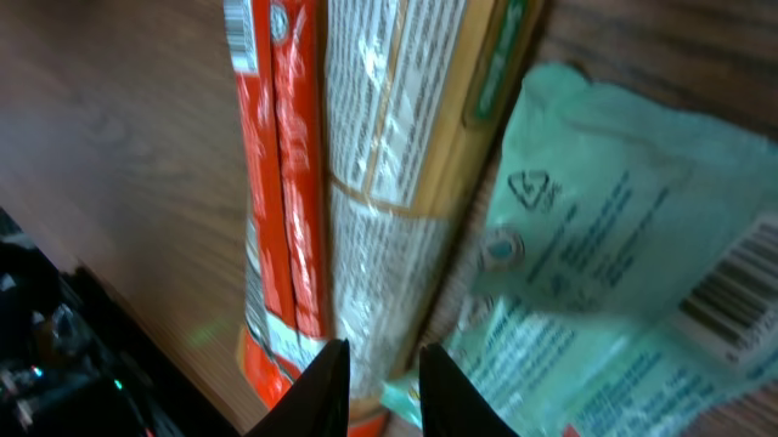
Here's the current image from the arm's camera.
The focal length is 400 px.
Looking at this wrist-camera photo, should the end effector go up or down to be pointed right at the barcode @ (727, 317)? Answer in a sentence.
In the wrist camera frame, the gripper points at the barcode @ (727, 317) by going up.
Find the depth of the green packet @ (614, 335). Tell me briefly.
The green packet @ (614, 335) sits 9.0 cm from the camera.
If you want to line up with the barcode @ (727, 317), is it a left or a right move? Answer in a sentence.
In the photo, the barcode @ (727, 317) is found to the right of the gripper.
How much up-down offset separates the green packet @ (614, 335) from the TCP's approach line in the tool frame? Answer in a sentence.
The TCP, moving up or down in the tool frame to center on the green packet @ (614, 335), needs to go 0.9 cm up.
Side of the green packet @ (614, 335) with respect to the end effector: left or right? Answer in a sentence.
Aligning the TCP with the green packet @ (614, 335) requires a shift to the right.
